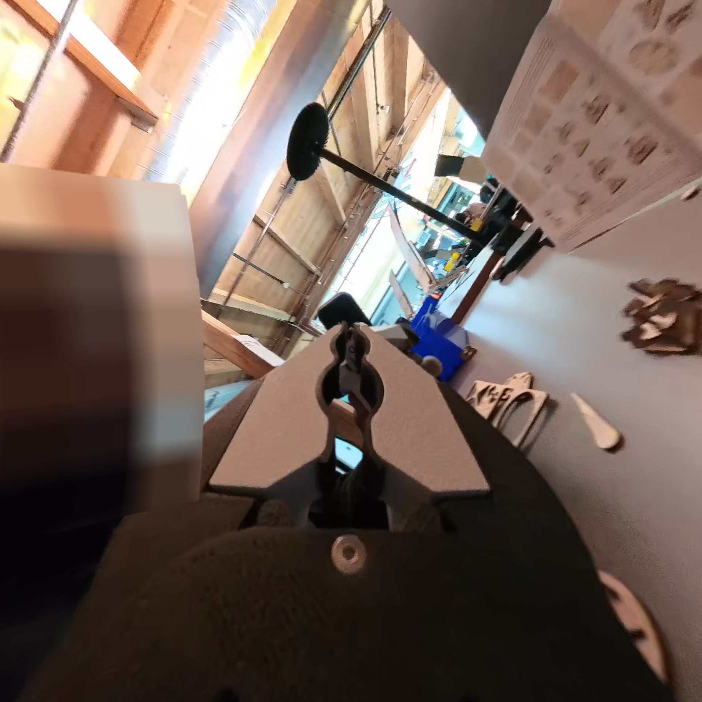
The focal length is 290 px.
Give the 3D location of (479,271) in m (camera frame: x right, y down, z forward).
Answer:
(0.380, -0.234, 0.867)

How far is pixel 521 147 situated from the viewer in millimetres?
322

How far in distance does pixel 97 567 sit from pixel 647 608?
0.333 metres

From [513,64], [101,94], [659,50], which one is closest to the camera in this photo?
[659,50]

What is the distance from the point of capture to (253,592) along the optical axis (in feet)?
0.149

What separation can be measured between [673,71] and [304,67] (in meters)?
3.153

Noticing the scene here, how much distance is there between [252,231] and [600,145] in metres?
4.521

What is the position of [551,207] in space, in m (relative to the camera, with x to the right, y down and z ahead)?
(0.237, -0.171, 0.349)

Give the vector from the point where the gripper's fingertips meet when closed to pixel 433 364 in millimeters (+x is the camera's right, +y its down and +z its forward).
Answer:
(75, 27, 115)

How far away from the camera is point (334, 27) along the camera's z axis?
7.817ft

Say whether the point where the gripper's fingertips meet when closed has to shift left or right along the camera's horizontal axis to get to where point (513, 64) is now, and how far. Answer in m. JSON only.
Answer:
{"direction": "right", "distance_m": 0.165}

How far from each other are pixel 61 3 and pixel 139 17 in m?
0.796

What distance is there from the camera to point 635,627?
103mm

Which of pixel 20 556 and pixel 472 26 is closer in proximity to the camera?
pixel 20 556

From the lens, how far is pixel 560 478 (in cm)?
17.5

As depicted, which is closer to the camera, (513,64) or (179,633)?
(179,633)

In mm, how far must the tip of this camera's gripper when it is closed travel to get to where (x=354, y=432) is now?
2016

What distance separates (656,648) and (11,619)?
0.326 meters

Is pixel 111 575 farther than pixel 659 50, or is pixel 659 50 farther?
pixel 659 50

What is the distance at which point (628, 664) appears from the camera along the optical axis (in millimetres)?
42

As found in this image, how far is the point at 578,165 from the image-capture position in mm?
285

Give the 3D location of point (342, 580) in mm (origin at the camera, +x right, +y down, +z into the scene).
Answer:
(-1, 36, 47)

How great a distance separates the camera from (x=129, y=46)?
202.7 cm

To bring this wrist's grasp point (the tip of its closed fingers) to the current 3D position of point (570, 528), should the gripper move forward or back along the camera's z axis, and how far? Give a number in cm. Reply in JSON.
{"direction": "back", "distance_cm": 9.5}

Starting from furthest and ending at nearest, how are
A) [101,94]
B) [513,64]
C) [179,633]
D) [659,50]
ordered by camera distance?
1. [101,94]
2. [513,64]
3. [659,50]
4. [179,633]

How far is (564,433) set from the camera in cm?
19.4

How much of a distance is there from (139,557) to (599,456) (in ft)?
0.665
